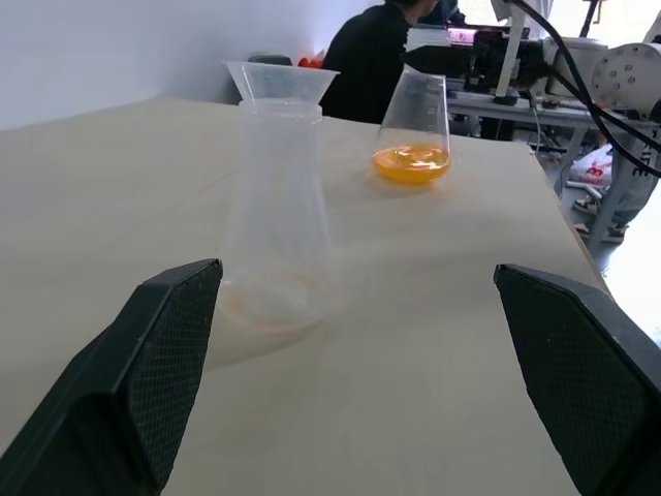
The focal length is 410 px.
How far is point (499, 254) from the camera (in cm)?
35.2
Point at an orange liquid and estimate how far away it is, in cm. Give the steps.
Position in the image: (418, 164)
Opposite edges: (377, 168), (450, 159)
Span in pixels = √((450 - 377)² + (168 - 159)²) = 74 px
Real span ≈ 8.2 cm
Depth = focal length · real span / span in pixels = 410 · 8.2 / 74 = 45.4 cm
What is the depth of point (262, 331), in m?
0.239
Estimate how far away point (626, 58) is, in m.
0.335
